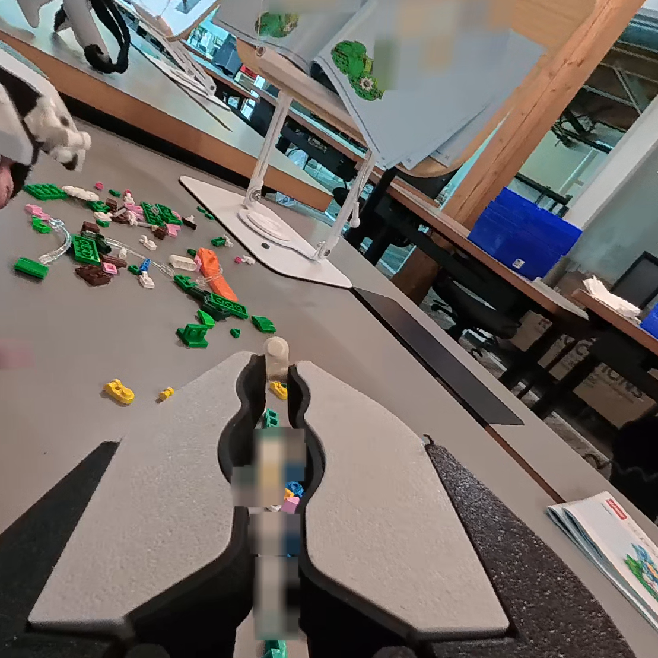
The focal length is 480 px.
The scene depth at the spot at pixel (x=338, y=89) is 19.9 inches.
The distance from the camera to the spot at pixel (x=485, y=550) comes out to 2.8 inches.
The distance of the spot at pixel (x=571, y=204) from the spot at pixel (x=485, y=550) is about 167.0 inches.
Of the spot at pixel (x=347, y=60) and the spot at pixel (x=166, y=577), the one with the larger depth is the spot at pixel (x=347, y=60).
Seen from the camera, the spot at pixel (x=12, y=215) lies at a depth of 12.6 inches.
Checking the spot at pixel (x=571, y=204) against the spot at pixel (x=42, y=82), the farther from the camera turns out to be the spot at pixel (x=571, y=204).
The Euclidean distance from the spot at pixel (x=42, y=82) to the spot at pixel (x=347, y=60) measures 15.4 inches.
